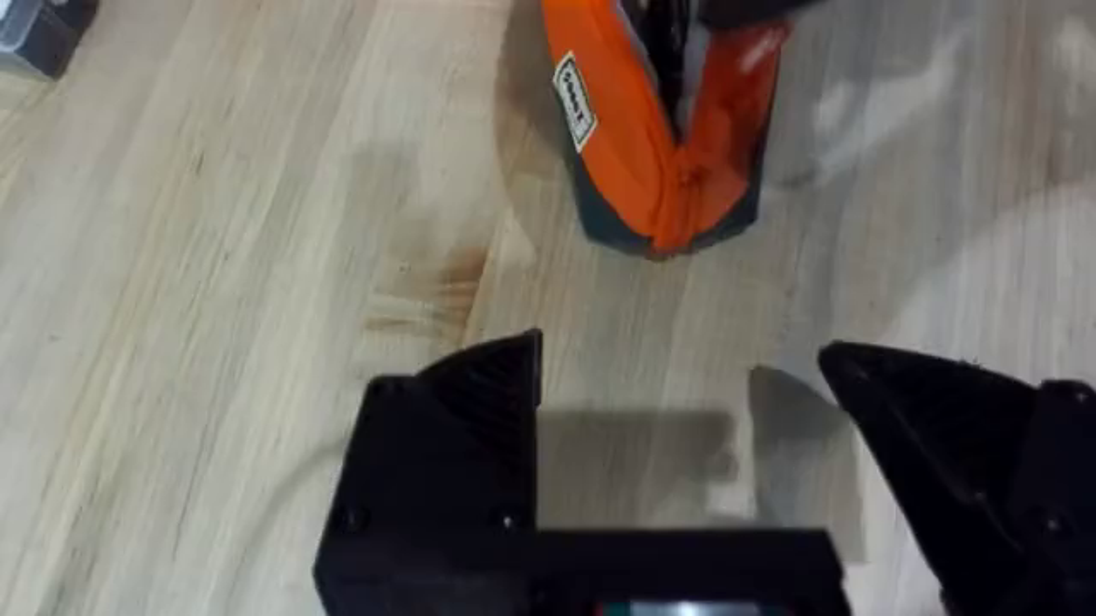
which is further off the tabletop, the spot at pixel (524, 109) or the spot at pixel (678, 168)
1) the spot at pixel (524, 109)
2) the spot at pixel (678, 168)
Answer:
2
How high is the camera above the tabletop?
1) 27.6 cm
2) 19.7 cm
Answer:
1
